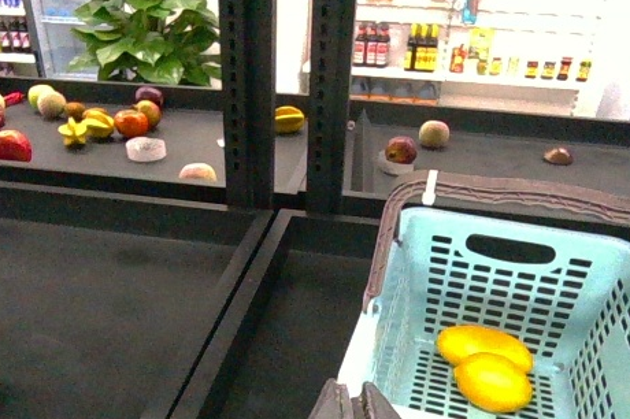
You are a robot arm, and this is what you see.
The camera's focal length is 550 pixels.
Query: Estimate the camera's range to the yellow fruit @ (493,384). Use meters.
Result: Roughly 0.62 meters.
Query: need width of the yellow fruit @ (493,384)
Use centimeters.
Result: Something like 8 centimeters.
